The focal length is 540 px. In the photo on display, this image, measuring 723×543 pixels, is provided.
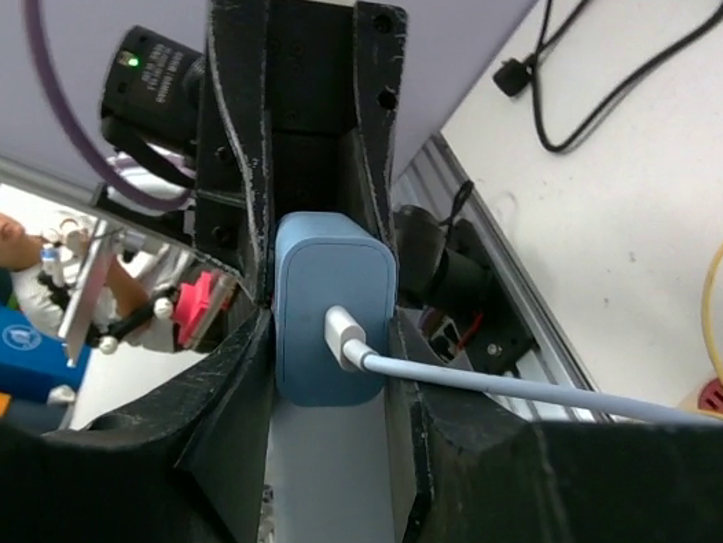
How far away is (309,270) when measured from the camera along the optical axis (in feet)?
0.406

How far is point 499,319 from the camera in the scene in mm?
536

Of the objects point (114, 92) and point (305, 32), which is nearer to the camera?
point (305, 32)

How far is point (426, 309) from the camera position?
63.6cm

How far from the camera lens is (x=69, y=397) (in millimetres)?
2570

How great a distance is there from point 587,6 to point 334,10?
1.670 feet

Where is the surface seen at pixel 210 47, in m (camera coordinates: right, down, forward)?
(-0.052, -0.077, 0.183)

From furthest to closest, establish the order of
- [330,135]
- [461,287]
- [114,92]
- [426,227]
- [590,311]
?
[461,287]
[426,227]
[590,311]
[114,92]
[330,135]

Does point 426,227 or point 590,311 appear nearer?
point 590,311

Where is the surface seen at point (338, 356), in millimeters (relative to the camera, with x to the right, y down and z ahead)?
(-4, 16, 105)

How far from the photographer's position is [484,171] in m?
0.654

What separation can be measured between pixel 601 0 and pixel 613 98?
14.5 centimetres

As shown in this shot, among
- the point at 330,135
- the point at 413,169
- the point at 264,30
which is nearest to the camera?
the point at 264,30

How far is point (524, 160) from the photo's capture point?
0.597m

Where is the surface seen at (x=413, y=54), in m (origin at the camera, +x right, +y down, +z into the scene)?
(0.069, -0.289, 0.710)

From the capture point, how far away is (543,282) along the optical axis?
513mm

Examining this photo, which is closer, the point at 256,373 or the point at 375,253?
the point at 256,373

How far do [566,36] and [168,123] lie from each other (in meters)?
0.510

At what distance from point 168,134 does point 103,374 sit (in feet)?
7.768

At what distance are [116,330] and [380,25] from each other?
1.473 m

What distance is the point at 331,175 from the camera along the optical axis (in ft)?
0.709

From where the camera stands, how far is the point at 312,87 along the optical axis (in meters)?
0.208

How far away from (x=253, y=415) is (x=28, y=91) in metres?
0.755
